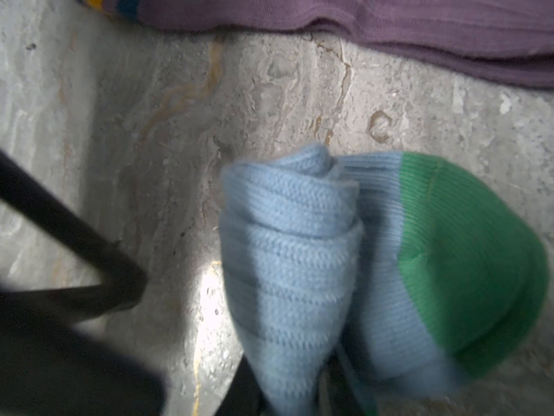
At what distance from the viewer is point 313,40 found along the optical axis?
0.372 feet

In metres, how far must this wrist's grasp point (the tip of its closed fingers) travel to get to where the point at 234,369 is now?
0.034

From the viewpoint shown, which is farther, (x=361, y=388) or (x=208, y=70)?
(x=208, y=70)

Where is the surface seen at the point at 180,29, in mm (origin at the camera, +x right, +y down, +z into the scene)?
(-51, -89, 125)

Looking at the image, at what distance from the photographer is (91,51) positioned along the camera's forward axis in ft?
0.451

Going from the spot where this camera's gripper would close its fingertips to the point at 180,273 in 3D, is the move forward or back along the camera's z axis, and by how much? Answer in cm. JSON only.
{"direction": "forward", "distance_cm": 2.3}

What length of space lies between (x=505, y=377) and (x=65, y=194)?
0.731 feet

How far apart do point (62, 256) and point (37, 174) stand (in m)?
0.047

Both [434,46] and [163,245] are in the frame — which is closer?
[434,46]

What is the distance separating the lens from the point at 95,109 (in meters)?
0.134

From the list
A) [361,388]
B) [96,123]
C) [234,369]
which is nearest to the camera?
[361,388]

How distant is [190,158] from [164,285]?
0.199 feet

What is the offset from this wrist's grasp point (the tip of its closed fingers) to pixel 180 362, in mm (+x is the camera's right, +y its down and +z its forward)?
(-49, 20, 19)

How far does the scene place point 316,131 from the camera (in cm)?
11.0

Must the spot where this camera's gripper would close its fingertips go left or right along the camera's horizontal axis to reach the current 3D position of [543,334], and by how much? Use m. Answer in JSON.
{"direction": "right", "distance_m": 0.102}

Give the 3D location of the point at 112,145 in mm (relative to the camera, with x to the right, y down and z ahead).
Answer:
(-89, -32, 131)

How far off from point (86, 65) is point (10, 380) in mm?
161

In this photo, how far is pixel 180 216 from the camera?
120mm

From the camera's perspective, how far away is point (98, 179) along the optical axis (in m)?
0.131

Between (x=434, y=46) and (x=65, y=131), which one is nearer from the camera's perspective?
(x=434, y=46)

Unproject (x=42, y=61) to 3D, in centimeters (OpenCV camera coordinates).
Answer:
(-13.9, -8.2, 14.3)

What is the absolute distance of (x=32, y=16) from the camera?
147mm

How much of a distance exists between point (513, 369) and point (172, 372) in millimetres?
146

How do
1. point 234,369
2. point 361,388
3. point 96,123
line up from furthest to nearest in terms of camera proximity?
point 96,123
point 234,369
point 361,388

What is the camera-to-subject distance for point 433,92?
0.101 meters

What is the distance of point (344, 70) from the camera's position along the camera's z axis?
0.110m

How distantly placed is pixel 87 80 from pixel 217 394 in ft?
0.560
